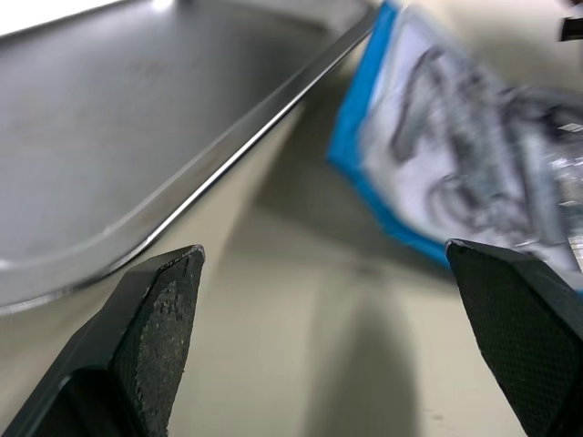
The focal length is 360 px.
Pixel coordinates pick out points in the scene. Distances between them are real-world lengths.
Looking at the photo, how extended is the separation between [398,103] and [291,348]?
10.4 centimetres

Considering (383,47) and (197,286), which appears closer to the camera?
(197,286)

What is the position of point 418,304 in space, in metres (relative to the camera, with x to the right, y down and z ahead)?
(0.043, 0.029, 0.120)

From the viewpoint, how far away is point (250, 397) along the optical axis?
0.095 metres

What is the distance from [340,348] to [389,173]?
60 mm

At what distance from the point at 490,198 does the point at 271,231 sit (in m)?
0.094

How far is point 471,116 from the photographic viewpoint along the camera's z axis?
18.4 cm

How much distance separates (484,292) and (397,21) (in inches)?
5.44

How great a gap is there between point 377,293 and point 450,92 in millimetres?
119

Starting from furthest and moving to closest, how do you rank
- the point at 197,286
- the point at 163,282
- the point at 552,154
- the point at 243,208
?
the point at 552,154
the point at 243,208
the point at 197,286
the point at 163,282

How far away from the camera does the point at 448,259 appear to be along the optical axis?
0.331ft

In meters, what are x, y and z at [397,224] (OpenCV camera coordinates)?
(0.034, 0.002, 0.117)

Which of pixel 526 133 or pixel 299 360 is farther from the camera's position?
pixel 526 133

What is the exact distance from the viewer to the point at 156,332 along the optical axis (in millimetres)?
67

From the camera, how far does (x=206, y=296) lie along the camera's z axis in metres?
0.113

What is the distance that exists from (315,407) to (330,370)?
0.011 meters

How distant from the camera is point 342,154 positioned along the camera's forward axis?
0.108m

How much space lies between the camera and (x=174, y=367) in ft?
0.249

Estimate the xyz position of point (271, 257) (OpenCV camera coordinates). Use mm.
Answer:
(-7, 14, 126)

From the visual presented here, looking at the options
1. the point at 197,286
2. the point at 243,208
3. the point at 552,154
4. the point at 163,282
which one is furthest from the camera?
the point at 552,154

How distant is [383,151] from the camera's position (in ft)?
0.408

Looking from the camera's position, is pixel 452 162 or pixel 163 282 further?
pixel 452 162

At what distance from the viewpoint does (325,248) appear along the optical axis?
131 millimetres
